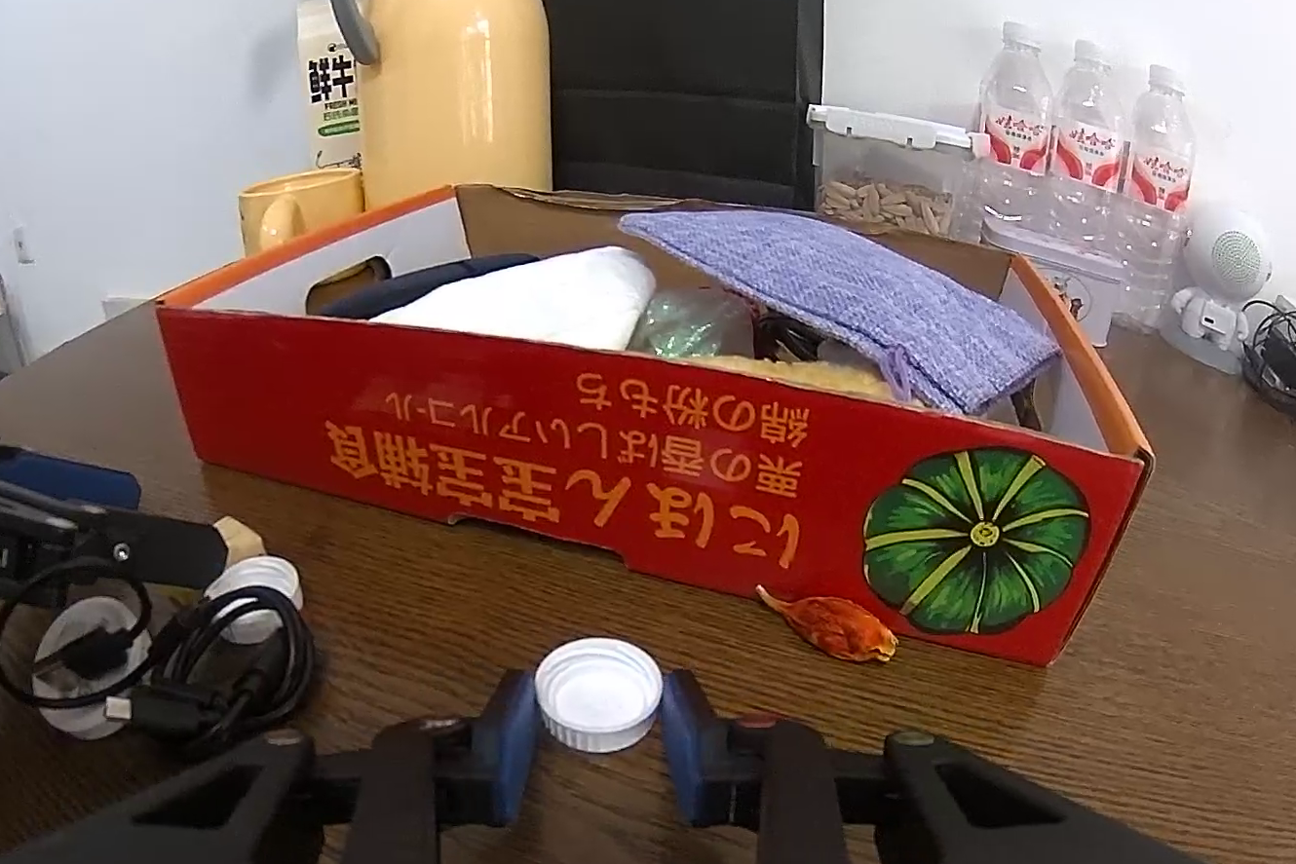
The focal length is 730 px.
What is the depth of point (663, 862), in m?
0.14
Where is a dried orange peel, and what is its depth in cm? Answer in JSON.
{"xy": [837, 625], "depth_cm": 18.3}
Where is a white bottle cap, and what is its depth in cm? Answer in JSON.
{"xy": [598, 694], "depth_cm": 15.4}
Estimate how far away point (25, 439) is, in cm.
30.5
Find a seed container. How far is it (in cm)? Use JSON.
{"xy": [886, 177], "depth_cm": 42.4}
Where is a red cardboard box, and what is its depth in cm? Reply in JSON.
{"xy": [501, 460], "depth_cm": 20.7}
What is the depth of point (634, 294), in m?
0.24
